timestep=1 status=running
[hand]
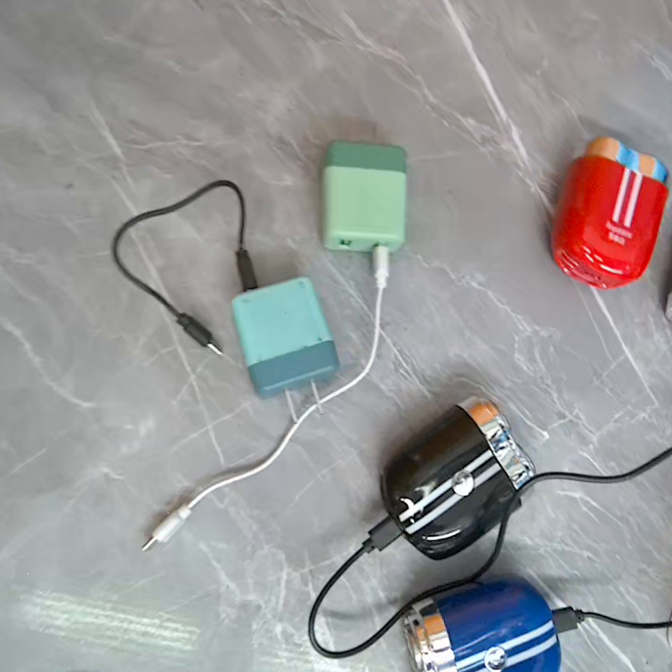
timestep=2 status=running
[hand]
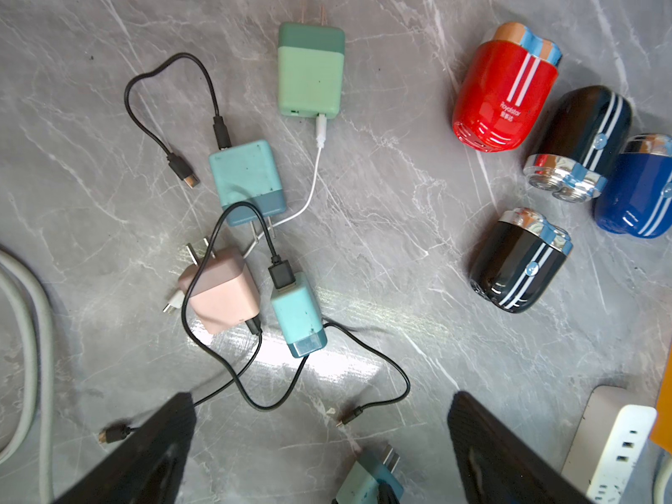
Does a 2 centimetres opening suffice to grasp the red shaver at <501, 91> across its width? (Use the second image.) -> no
